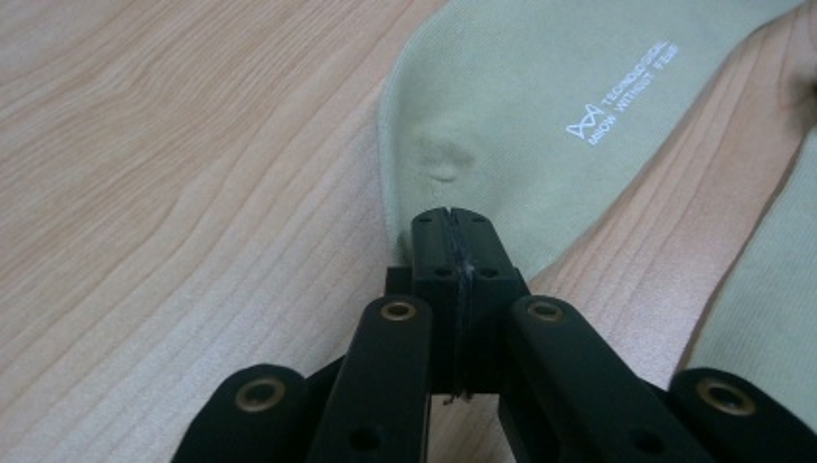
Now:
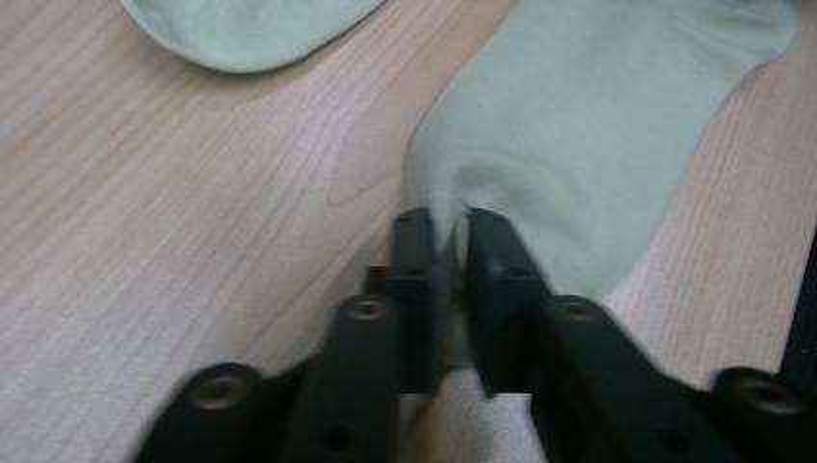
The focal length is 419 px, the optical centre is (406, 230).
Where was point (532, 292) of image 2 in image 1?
on the gripper
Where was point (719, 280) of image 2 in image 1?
out of view
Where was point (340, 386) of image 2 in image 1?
on the gripper
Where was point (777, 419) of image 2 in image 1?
on the gripper
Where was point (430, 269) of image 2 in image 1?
on the gripper
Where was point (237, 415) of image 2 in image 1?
on the gripper
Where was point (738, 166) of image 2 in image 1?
out of view
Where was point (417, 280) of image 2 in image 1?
on the gripper
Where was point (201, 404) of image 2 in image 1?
on the gripper
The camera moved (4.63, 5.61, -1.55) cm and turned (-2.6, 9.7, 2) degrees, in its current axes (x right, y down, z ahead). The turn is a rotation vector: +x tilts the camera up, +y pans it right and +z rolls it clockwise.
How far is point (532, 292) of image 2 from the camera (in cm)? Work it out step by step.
Same point in image 1: it moves with the camera, so can't triangulate
Estimated depth ≈ 7.4 cm
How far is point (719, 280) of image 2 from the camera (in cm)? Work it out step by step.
Same point in image 1: out of view, so can't triangulate
Estimated depth ≈ 11.9 cm
